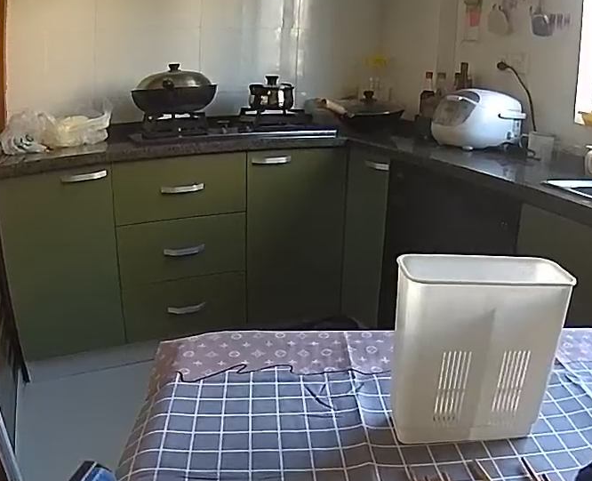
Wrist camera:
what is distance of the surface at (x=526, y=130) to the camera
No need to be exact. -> Its depth is about 6 feet.
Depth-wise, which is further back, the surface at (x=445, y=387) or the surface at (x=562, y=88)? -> The surface at (x=562, y=88) is deeper.
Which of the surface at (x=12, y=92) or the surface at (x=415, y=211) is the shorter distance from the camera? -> The surface at (x=415, y=211) is nearer the lens.
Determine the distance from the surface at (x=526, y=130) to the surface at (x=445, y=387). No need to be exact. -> Approximately 6 feet.
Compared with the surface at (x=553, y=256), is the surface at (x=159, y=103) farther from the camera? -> yep
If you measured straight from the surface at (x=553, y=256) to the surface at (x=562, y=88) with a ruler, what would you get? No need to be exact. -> Around 3 feet.
